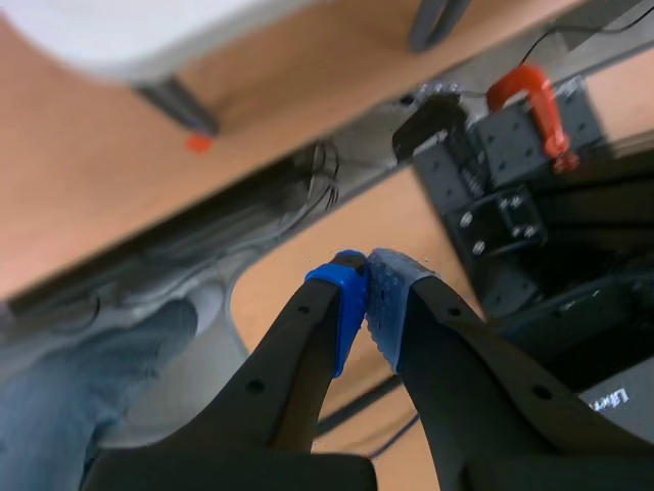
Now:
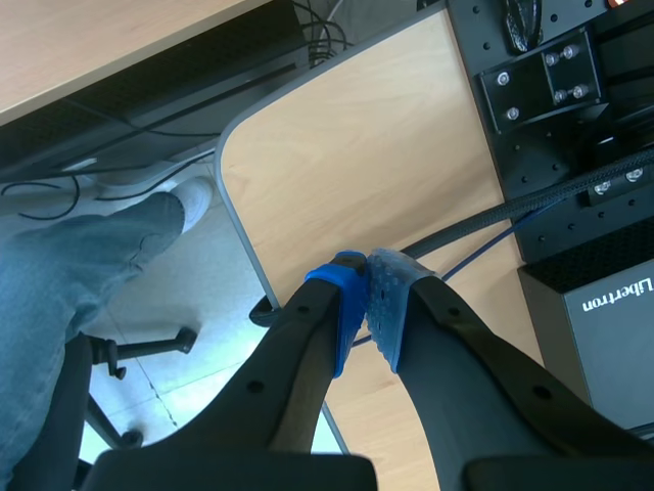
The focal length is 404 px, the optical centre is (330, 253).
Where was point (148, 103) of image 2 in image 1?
[166, 240]
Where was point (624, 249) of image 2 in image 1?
[599, 359]
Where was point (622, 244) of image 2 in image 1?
[597, 354]
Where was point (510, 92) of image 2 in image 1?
[474, 228]
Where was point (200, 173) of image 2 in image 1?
[213, 277]
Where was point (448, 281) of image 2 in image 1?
hidden
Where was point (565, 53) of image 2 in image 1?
[513, 201]
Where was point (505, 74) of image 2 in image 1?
[468, 214]
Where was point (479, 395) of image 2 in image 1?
on the gripper
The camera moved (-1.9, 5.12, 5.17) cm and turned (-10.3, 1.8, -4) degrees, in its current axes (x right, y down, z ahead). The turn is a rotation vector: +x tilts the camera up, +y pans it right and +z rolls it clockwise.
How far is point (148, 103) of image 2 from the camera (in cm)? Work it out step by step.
Match in image 1: (166, 240)
Lens distortion: small
Corrected for the turn = (166, 240) rotated by (10.3, -1.8, 4) degrees = (151, 153)
Disparity in y = 153 − 103 = 50 px
Pixels from centre = 153 − 253 = -100 px
Depth = (focal length × move down − pixels from centre × move ahead) / disparity = (404 × 5.12 − (-100) × 5.17) / 50 = (2068.48 − (-517)) / 50 = 2585.48 / 50 = 51.7 cm
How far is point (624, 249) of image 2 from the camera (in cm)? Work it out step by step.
Match in image 1: (599, 359)
Lens distortion: small
Corrected for the turn = (599, 359) rotated by (10.3, -1.8, 4) degrees = (567, 300)
Disparity in x = 567 − 624 = -57 px
Pixels from centre = 567 − 330 = 237 px
Depth = (focal length × move right − pixels from centre × move ahead) / disparity = (404 × (-1.9) − 237 × 5.17) / (-57) = (-767.6 − 1225.29) / (-57) = -1992.89 / (-57) = 35.0 cm
